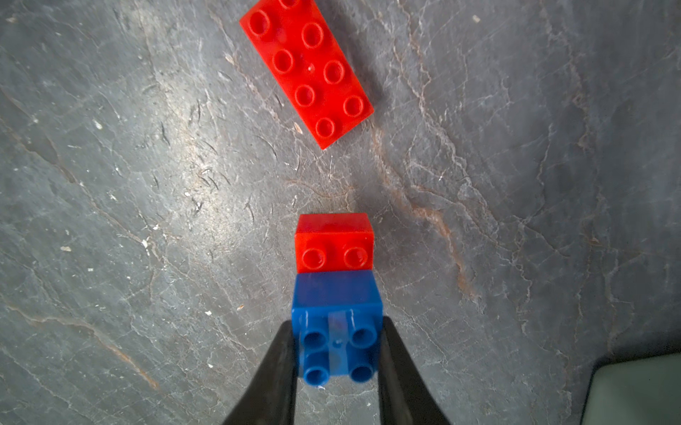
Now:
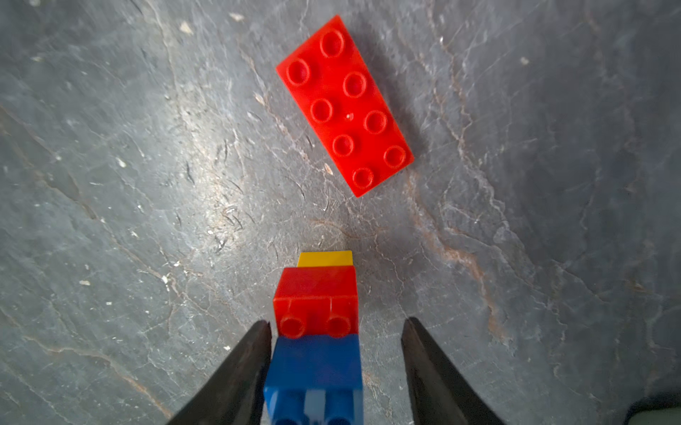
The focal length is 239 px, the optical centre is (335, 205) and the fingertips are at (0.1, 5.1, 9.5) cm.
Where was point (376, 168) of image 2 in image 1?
[337, 119]
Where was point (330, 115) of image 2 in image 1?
[291, 65]
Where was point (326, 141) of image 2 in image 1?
[289, 92]
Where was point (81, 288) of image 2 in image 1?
[62, 254]
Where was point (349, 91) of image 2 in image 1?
[308, 42]
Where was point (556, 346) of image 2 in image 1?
[522, 303]
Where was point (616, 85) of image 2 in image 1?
[562, 42]
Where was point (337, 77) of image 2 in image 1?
[296, 28]
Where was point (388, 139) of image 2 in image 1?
[346, 88]
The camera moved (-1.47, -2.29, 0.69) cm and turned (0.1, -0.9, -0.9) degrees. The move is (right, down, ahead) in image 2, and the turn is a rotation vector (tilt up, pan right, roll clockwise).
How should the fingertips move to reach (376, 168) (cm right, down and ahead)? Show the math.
Same point in image 1: (337, 119)
Lens distortion: small
Without the rotation = (337, 119) rotated by (-0.1, 0.9, 0.9) degrees = (342, 120)
Shift in y = 120 - 168 = -48 px
Pixels from centre = 120 - 205 = -85 px
Depth = (focal length * move down - pixels from centre * move ahead) / shift = (239 * (-2.29) - (-85) * 0.69) / (-48) = (-547.31 - (-58.65)) / (-48) = -488.66 / (-48) = 10.2 cm
Right of the camera = (x - centre x) * depth / focal length = (376 - 335) * 10.2 / 239 = 1.7 cm
Down from the camera = (y - centre y) * depth / focal length = (168 - 205) * 10.2 / 239 = -1.6 cm
Offset = (right, down, depth) - fingertips = (1.7, -1.6, 10.2) - (0.1, 5.1, 9.5) = (1.6, -6.7, 0.7) cm
Between the fingers? no
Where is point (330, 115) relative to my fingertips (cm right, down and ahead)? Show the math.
Same point in image 1: (291, 65)
Lens distortion: small, but non-square pixels can throw off triangulation
Depth ≈ 9.8 cm
Right of the camera ≈ -0.2 cm
Down from the camera ≈ -3.5 cm
Offset = (right, down, depth) - fingertips = (-0.2, -3.5, 9.8) - (0.1, 5.1, 9.5) = (-0.3, -8.6, 0.3) cm
Between the fingers? no
